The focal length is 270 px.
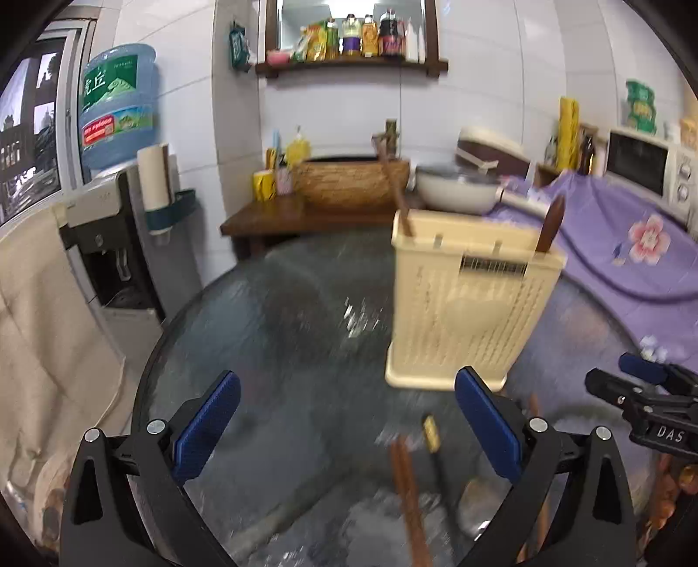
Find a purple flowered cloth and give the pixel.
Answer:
(628, 249)

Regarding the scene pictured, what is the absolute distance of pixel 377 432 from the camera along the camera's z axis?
219 mm

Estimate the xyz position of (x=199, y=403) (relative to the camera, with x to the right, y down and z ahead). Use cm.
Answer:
(-5.1, 3.8, 7.6)

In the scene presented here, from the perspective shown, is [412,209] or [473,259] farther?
[412,209]

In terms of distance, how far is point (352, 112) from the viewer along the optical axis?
91.7 centimetres

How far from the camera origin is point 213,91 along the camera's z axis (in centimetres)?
55.4

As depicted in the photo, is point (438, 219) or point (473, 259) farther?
point (438, 219)

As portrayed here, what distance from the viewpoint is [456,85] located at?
2.649ft

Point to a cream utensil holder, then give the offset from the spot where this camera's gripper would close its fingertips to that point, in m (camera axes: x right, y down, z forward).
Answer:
[469,301], offset (0.093, -0.028, 0.060)

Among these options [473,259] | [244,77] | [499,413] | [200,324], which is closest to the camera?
[499,413]

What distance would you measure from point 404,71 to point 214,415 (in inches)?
48.12

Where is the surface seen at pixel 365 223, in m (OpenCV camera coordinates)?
(0.045, -0.187, 0.699)

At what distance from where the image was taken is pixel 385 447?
205mm

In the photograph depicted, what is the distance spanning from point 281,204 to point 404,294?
0.789 metres

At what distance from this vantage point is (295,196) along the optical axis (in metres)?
0.964

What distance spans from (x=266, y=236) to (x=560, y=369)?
0.785 m

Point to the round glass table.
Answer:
(271, 332)

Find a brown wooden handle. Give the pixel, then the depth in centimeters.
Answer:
(551, 223), 16.7 centimeters

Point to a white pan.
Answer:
(456, 192)

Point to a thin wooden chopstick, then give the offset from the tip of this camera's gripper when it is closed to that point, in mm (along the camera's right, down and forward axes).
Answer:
[396,190], offset (41, -122, 83)

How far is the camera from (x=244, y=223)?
0.723 metres

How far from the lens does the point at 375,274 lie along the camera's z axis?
1.496 feet

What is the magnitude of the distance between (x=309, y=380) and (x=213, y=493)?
0.511 feet
